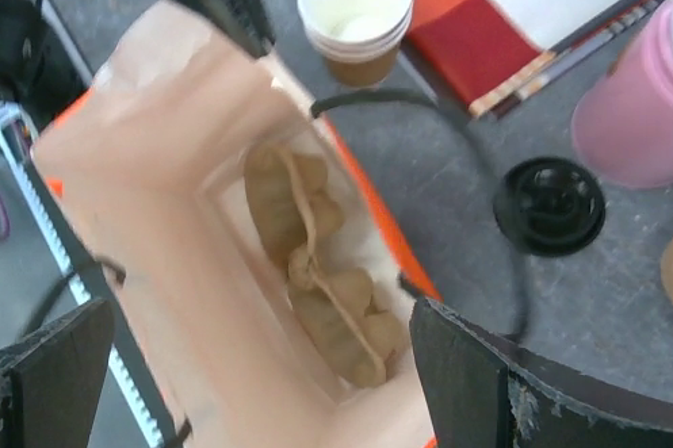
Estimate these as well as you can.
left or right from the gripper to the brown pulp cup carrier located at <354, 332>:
right
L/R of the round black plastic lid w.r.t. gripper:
right
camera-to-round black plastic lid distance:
0.445 m
